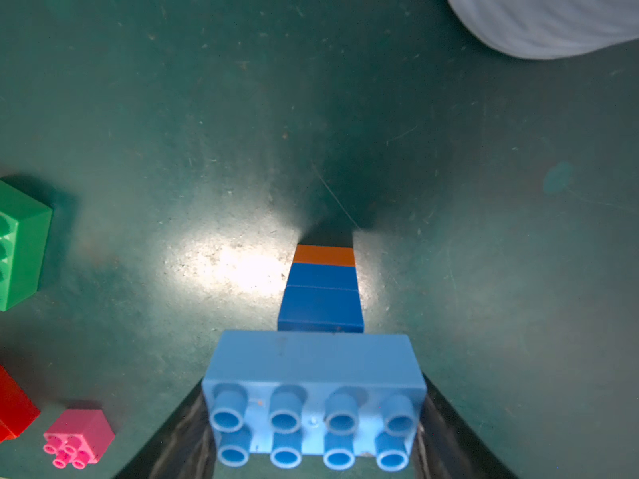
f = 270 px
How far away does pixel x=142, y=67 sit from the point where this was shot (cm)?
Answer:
about 12.2 cm
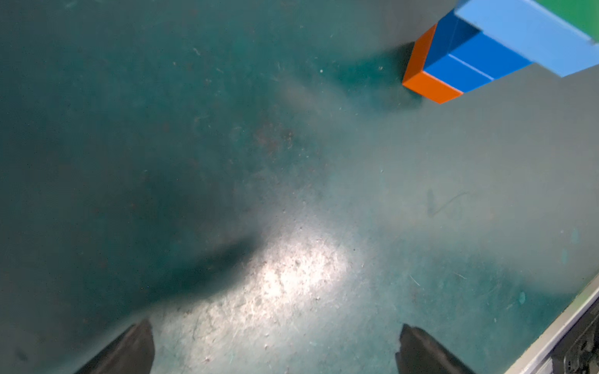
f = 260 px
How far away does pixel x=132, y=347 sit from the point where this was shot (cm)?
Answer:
about 7.4 cm
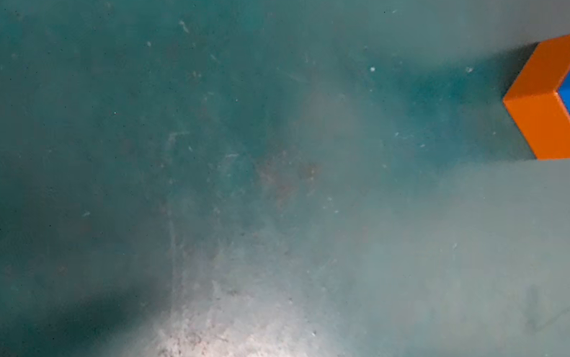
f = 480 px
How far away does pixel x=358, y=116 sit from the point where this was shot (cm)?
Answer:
about 17.0 cm
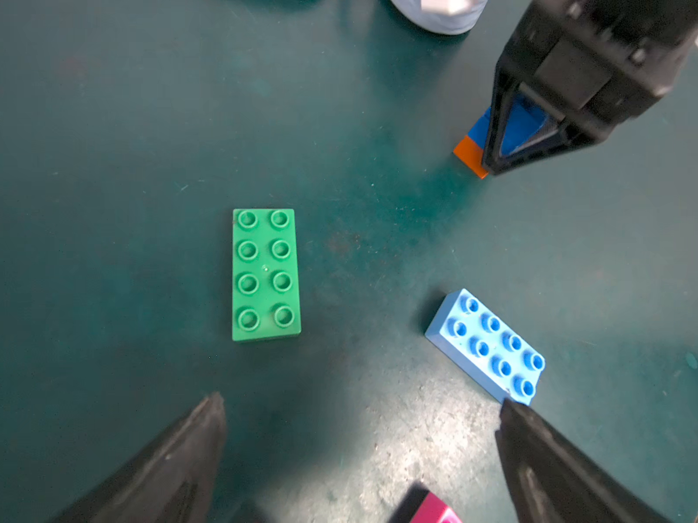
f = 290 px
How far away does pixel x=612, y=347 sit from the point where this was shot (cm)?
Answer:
about 20.3 cm
